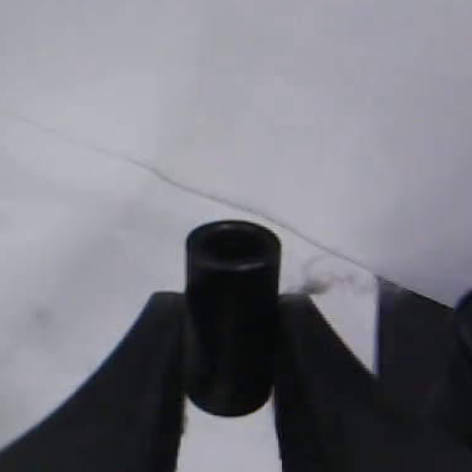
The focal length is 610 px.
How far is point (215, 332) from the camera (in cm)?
10.8
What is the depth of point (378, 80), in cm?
65.5
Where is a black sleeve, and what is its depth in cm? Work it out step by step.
Location: (230, 295)
Edges: (233, 220), (233, 416)
Size in pixels = 416 - 220 = 196 px
Physical size ≈ 3.6 cm
Distance from the camera = focal length * physical size / size in pixels = 610 * 3.6 / 196 = 11.2 cm
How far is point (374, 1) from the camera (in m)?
0.618
